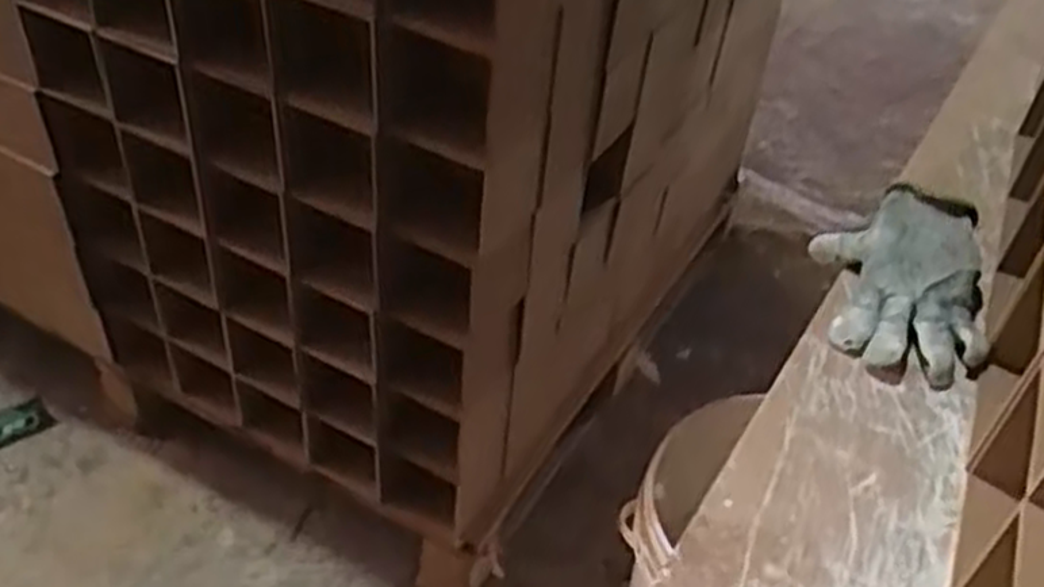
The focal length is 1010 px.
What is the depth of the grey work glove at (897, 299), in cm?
74.8
